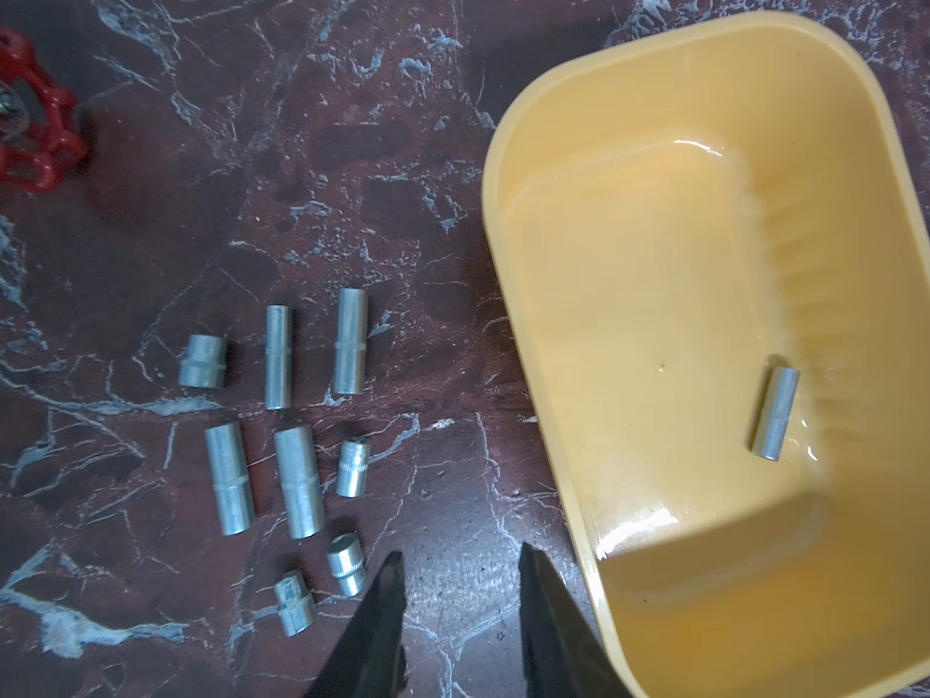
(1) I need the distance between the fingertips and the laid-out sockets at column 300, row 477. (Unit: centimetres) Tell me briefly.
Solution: Approximately 12.0 centimetres.
